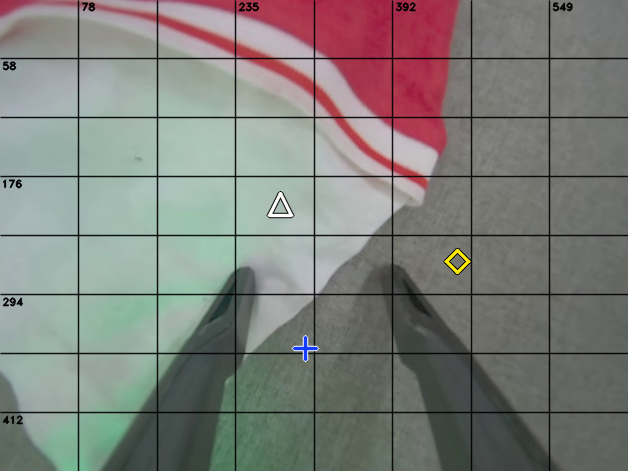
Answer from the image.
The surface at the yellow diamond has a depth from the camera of 11.0 cm.
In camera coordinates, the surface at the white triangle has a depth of 10.1 cm.
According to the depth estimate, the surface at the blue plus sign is 10.5 cm from the camera.
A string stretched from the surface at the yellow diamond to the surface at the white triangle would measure 6.4 cm.
